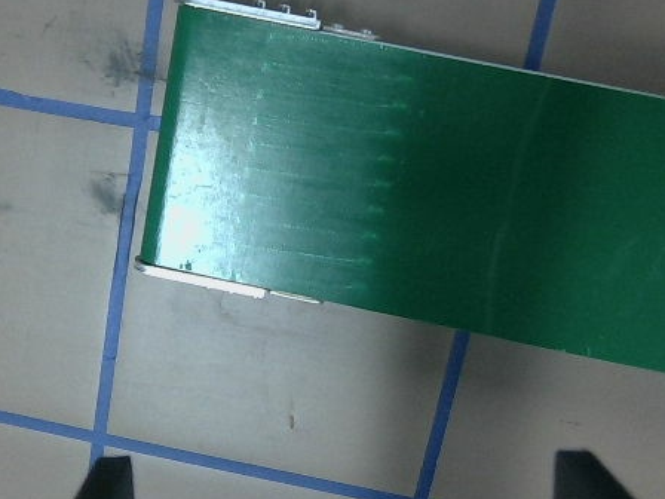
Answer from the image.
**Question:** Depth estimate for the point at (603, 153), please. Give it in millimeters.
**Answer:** It's 379 millimeters away.

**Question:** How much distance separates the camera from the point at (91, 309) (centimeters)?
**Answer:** 48.4 centimeters or so.

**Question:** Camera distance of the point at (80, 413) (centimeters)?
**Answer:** Around 50.4 centimeters.

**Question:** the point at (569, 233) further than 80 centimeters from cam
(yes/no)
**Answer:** no

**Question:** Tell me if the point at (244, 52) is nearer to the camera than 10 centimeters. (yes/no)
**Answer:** no

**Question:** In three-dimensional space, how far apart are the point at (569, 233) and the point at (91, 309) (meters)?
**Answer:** Roughly 0.322 meters in a straight line.

